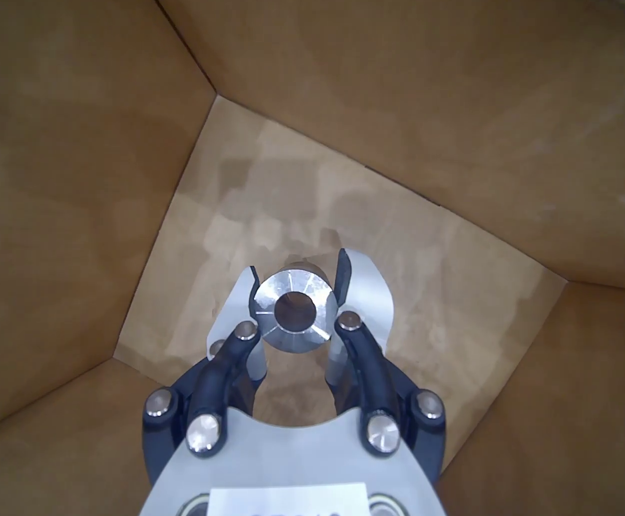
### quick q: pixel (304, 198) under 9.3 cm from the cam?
Nope.

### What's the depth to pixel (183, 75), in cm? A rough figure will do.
13

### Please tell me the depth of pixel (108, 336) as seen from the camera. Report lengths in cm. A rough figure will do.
18

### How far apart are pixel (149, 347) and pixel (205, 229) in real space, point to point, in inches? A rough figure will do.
4

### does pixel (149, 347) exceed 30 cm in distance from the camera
Nope.

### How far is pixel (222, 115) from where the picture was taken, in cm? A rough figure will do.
17

